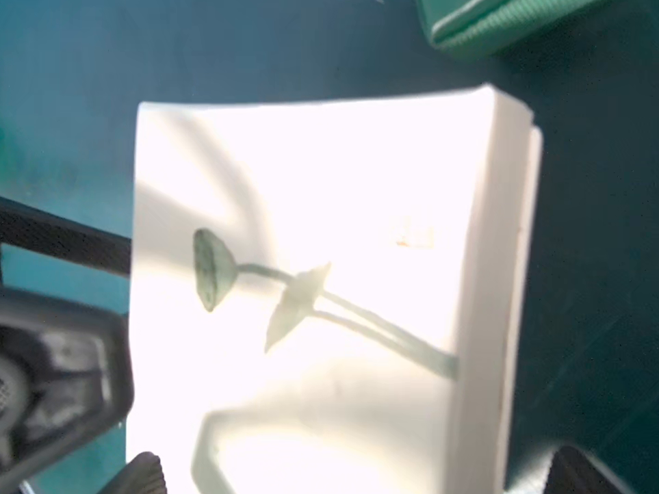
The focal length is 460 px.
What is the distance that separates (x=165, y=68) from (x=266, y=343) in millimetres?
142

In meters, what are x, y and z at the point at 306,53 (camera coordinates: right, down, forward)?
(-0.007, -0.058, 0.147)

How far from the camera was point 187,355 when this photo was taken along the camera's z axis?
114 mm

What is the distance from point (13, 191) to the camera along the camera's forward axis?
0.299m

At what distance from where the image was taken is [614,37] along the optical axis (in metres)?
0.095

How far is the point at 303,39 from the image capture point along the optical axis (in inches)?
5.78

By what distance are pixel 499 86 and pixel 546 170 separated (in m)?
0.022

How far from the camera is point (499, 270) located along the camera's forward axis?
0.249 feet

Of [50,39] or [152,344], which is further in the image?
[50,39]

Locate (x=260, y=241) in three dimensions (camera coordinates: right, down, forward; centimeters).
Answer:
(-1.4, -0.1, 9.7)

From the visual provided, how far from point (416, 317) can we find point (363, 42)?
3.48 inches

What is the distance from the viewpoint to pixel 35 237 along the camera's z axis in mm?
137

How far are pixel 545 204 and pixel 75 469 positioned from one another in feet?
0.910

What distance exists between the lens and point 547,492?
0.098 m

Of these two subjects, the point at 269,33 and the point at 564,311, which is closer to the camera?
the point at 564,311

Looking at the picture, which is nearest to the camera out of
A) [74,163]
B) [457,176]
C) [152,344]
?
[457,176]

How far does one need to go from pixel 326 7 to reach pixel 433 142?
3.49 inches

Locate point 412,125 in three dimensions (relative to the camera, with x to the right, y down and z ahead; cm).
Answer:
(1.4, -1.9, 7.5)

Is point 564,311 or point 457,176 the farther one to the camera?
point 564,311

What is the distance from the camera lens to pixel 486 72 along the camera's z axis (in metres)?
0.112

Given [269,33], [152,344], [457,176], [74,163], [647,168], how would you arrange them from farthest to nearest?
[74,163] → [269,33] → [152,344] → [647,168] → [457,176]

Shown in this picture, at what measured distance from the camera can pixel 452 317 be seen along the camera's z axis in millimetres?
73

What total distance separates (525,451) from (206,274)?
8.6 cm
